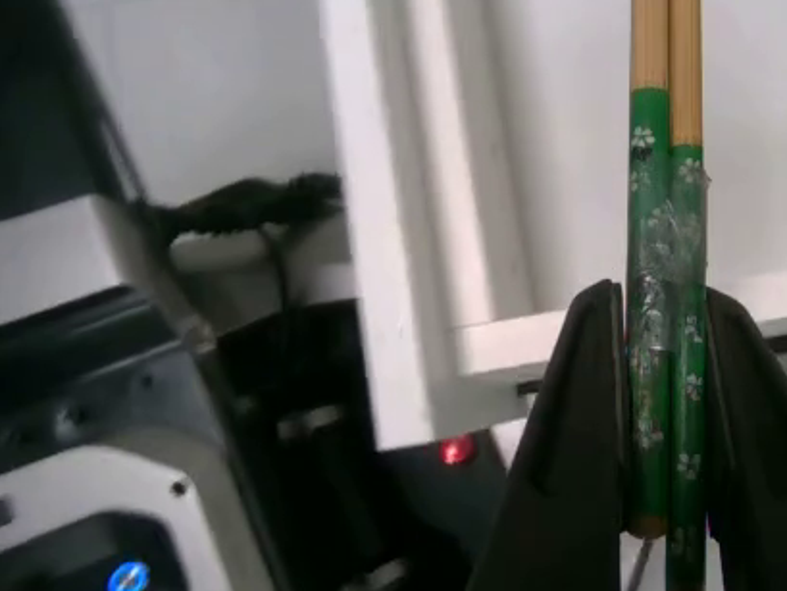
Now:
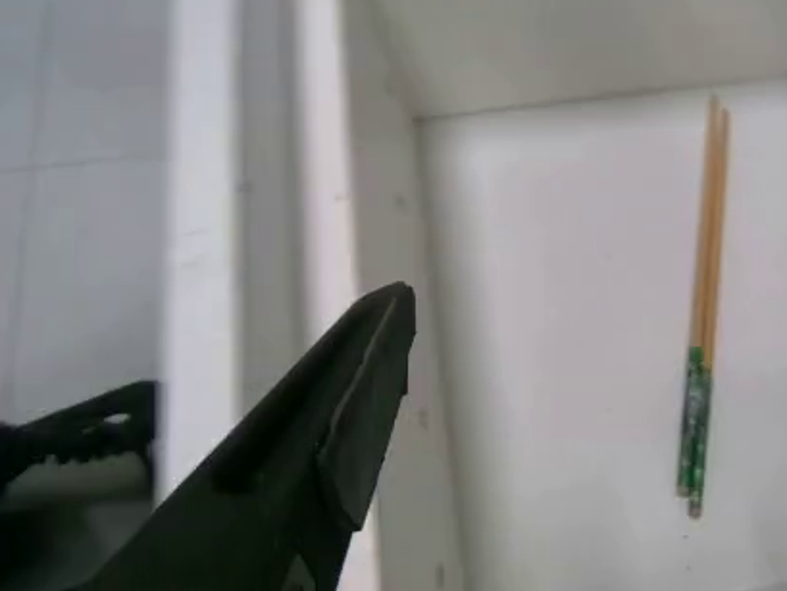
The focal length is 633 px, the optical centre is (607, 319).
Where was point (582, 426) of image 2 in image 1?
[626, 192]
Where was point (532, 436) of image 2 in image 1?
[585, 200]
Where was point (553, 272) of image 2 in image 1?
[600, 61]
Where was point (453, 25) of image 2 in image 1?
out of view
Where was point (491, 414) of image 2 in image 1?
[550, 182]
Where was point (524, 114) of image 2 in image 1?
out of view
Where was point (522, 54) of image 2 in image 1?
out of view
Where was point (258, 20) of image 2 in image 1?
out of view
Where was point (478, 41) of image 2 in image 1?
out of view
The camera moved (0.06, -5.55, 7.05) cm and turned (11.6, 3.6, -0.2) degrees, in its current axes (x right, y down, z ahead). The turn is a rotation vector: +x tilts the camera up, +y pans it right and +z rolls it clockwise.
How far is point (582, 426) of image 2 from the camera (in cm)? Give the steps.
Match in image 1: (626, 192)
Lens distortion: small
Without the rotation = (626, 192) rotated by (-11.6, -3.6, 0.2) degrees = (586, 322)
Disparity in y = 322 - 426 = -104 px
Pixels from centre = 322 - 319 = 3 px
Depth = (focal length * move down - pixels from centre * move ahead) / disparity = (633 * (-5.55) - 3 * 7.05) / (-104) = (-3513.15 - 21.15) / (-104) = -3534.3 / (-104) = 34.0 cm
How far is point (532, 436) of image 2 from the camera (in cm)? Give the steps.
Match in image 1: (585, 200)
Lens distortion: small
Without the rotation = (585, 200) rotated by (-11.6, -3.6, 0.2) degrees = (546, 329)
Disparity in y = 329 - 436 = -107 px
Pixels from centre = 329 - 319 = 10 px
Depth = (focal length * move down - pixels from centre * move ahead) / disparity = (633 * (-5.55) - 10 * 7.05) / (-107) = (-3513.15 - 70.5) / (-107) = -3583.65 / (-107) = 33.5 cm
